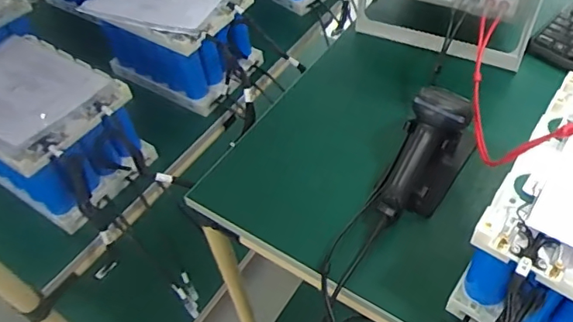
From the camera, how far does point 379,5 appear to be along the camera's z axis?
88.0 cm

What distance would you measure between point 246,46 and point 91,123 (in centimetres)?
33.4

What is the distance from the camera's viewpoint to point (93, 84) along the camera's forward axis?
2.537 ft

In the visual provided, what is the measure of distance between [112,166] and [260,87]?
0.330 metres

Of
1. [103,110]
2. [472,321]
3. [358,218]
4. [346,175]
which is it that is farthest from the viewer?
[346,175]

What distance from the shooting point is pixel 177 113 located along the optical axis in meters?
0.905

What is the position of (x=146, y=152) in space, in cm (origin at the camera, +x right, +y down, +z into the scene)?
(-23.1, -1.7, 86.8)

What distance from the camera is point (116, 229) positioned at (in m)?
0.827

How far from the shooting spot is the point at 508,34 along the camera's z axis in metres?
0.696

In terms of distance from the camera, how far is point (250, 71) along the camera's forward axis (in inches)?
38.75

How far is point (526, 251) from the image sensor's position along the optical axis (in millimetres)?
386

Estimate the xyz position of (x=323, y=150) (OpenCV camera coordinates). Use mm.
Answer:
(63, -18, 822)

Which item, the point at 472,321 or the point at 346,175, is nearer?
the point at 472,321

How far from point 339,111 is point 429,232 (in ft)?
0.944

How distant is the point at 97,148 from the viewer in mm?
747

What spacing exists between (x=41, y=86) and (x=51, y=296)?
30.4 centimetres

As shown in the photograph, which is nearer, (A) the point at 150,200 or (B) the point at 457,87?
(B) the point at 457,87

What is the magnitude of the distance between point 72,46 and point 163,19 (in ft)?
1.270

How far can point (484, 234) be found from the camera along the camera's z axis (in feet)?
1.304

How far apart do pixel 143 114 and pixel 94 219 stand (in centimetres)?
18.7

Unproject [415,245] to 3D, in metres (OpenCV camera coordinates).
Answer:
(0.152, 0.100, 0.586)

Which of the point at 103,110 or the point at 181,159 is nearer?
the point at 103,110

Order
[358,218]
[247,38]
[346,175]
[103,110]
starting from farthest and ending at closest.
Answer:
[247,38] > [346,175] > [103,110] > [358,218]
